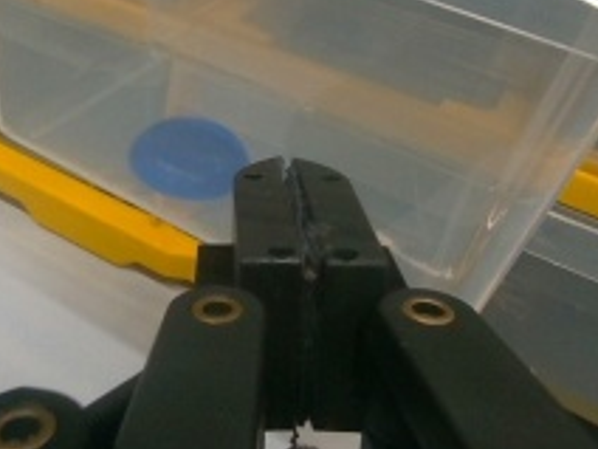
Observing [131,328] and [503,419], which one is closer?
[503,419]

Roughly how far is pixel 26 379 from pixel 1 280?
0.052 meters

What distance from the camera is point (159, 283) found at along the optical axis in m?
0.272

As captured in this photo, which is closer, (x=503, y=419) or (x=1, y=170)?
(x=503, y=419)

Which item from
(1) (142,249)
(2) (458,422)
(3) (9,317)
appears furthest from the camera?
(1) (142,249)

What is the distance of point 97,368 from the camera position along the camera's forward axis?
9.13 inches

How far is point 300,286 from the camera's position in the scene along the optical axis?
0.084 m

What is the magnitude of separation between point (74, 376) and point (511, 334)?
16.0 cm

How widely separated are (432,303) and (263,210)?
3.0cm

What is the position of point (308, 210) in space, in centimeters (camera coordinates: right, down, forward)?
(0.1, -0.2, 9.5)

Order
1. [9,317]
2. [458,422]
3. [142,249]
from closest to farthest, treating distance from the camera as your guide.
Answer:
[458,422] → [9,317] → [142,249]

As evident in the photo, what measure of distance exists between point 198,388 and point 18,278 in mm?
223

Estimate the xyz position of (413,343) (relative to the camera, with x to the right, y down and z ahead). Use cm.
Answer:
(1.2, 1.3, 7.0)

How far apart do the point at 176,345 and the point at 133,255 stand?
0.208m

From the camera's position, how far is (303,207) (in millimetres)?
100

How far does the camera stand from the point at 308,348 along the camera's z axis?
85 millimetres

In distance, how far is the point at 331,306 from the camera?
8.3 centimetres

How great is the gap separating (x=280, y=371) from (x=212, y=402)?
2.5 centimetres

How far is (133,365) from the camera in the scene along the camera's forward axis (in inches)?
9.34

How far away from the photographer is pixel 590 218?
191 mm

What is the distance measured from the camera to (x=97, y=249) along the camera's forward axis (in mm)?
272

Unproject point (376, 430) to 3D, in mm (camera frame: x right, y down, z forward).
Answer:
(9, 26, 80)

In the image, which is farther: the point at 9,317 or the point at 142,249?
the point at 142,249
